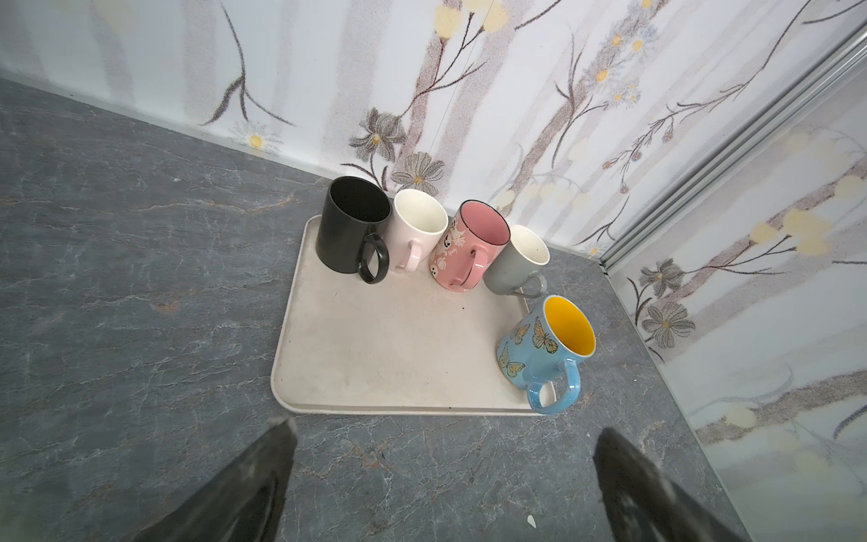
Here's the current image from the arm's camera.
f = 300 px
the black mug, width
77 millimeters
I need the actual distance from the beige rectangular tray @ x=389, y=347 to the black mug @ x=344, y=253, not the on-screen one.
128 millimeters
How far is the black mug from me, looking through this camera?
394 millimeters
